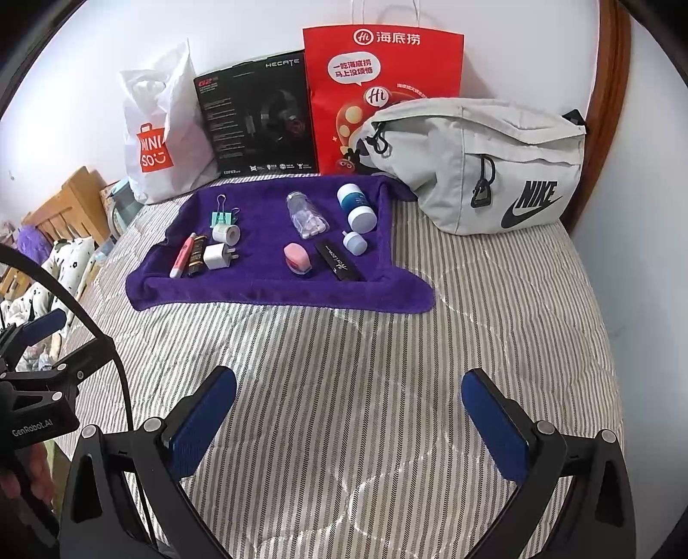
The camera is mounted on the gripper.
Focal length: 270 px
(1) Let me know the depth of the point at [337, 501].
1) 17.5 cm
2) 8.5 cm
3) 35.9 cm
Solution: 1
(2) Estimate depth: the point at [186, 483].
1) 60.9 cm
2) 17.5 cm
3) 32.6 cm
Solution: 2
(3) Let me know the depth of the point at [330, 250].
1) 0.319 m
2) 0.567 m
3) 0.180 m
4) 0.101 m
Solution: 1
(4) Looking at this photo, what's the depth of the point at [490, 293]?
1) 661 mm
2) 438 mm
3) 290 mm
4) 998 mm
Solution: 3
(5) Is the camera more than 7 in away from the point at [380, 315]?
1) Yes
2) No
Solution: 1
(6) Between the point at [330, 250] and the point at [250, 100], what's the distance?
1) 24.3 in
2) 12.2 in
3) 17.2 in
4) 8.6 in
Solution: 2
